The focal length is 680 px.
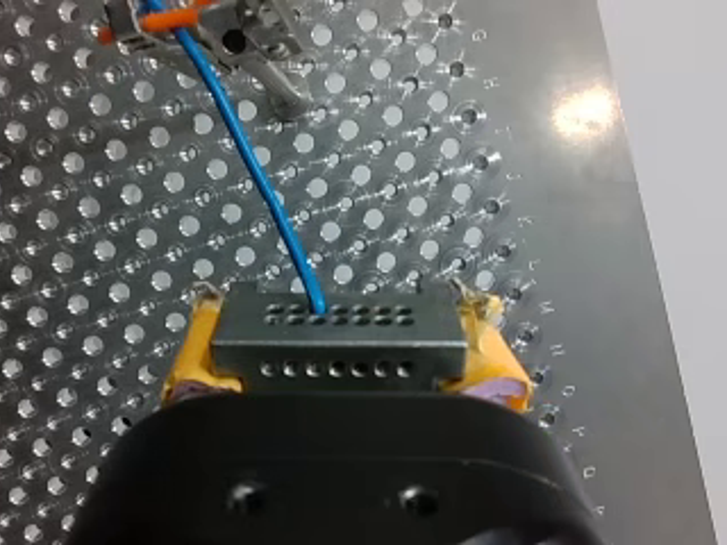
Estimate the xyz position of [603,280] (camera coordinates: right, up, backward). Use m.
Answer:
(0.106, -0.004, -0.307)

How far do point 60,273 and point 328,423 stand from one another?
0.26 m

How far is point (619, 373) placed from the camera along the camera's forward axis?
1.028 feet

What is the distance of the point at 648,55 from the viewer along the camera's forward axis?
11.71 inches

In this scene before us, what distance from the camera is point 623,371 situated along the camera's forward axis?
1.028ft

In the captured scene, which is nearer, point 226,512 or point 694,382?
point 226,512

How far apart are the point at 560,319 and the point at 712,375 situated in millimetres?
76

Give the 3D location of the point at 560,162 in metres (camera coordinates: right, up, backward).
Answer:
(0.085, 0.048, -0.299)

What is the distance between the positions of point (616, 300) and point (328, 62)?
165 millimetres

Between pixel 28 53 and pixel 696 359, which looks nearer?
pixel 28 53

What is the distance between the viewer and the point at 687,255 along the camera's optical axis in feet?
1.02

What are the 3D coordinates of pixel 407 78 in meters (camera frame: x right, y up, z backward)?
(0.019, 0.083, -0.294)

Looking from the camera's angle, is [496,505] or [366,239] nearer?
[496,505]

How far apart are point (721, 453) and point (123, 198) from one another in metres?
0.30

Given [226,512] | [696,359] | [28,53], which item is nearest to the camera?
[226,512]

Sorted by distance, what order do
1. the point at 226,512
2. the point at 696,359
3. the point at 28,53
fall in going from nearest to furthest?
the point at 226,512
the point at 28,53
the point at 696,359

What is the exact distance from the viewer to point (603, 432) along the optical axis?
12.51 inches

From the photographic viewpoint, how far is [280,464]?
0.08 meters

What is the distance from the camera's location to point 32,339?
0.31 metres

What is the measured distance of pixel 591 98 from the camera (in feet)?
0.97

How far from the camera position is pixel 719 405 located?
1.052 feet

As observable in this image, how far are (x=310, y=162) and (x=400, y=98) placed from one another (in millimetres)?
48

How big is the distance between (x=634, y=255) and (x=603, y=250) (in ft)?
0.05
